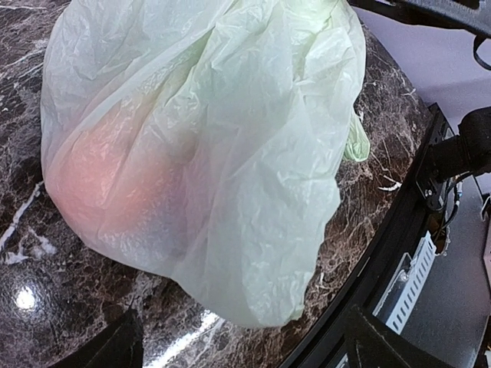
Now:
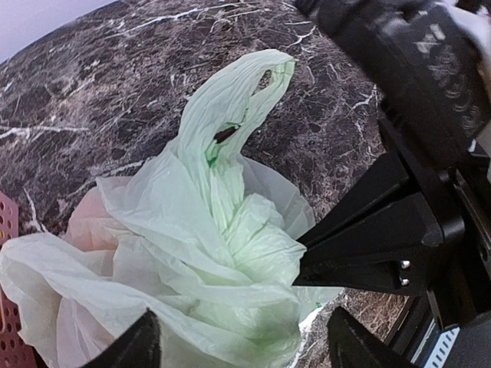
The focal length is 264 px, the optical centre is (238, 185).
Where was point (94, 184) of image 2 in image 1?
[36, 56]
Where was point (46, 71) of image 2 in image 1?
out of view
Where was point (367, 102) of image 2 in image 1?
hidden
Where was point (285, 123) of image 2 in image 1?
hidden
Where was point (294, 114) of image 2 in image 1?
hidden
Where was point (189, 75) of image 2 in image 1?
out of view
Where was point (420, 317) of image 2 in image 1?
[382, 265]
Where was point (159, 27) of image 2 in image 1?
out of view
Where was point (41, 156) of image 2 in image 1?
out of view
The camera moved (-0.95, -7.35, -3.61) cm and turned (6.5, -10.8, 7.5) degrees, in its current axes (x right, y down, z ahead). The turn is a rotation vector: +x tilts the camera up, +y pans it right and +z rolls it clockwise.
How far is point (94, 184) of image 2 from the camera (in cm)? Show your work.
In image 1: (36, 56)
Lens distortion: too large to triangulate
Depth by eye ≈ 25.3 cm
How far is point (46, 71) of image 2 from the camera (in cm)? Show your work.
In image 1: out of view, so can't triangulate
Depth by eye ≈ 30.4 cm
